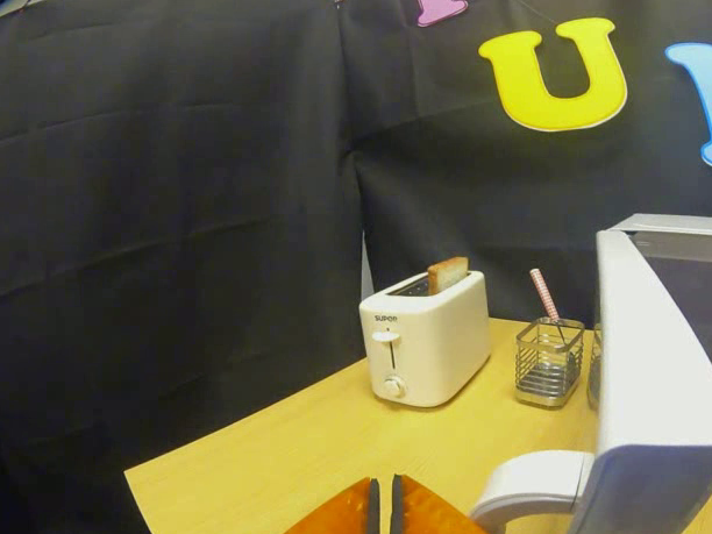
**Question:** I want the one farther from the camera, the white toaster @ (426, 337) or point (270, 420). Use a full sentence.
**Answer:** Of the white toaster @ (426, 337) and point (270, 420), the more distant from the viewpoint is point (270, 420).

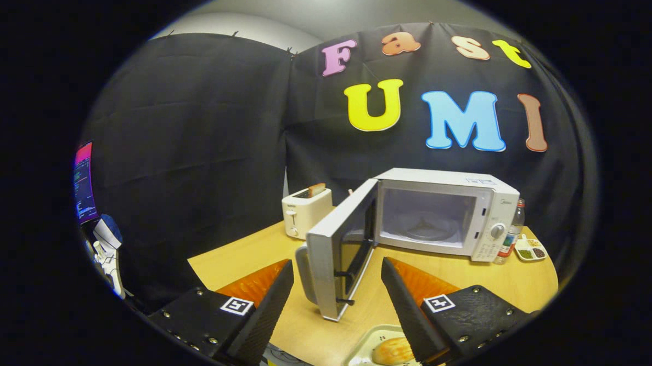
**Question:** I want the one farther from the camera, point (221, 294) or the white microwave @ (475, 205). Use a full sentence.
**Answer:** Of point (221, 294) and the white microwave @ (475, 205), the more distant from the viewpoint is the white microwave @ (475, 205).

